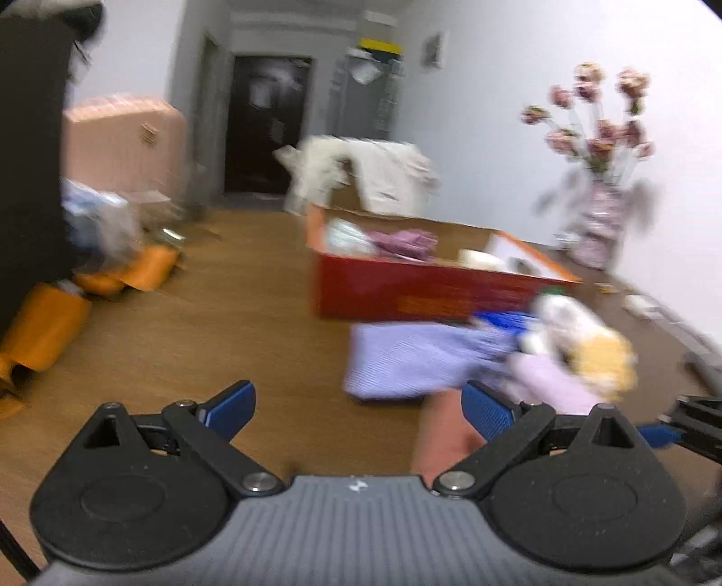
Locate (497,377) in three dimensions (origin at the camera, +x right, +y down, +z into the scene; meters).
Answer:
(0.113, 0.063, 0.256)

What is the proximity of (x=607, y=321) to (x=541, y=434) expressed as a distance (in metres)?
0.52

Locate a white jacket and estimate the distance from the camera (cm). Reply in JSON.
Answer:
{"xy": [375, 176], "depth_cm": 120.8}

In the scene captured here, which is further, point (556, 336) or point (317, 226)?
point (317, 226)

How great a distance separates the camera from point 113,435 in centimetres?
7.5

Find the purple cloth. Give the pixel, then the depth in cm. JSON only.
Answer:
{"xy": [406, 356], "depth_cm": 24.7}

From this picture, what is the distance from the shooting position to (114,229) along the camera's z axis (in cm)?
37.5

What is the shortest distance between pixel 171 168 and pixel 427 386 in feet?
1.82

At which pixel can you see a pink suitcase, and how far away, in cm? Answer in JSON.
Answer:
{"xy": [122, 149], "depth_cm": 42.8}

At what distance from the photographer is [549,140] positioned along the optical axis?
711 millimetres

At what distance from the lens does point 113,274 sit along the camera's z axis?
34.5 centimetres

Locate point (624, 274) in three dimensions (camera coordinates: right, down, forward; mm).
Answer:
(743, -75, 730)

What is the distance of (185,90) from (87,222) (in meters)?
2.92

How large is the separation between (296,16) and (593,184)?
4348mm

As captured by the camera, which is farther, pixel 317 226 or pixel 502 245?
pixel 502 245

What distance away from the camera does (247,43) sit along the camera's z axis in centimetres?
340.0

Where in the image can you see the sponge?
[445,437]

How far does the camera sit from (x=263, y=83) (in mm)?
3774

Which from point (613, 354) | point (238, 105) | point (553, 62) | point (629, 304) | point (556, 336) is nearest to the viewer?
point (613, 354)

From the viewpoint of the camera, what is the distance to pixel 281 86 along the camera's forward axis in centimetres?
385.6

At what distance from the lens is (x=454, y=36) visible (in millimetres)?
1605
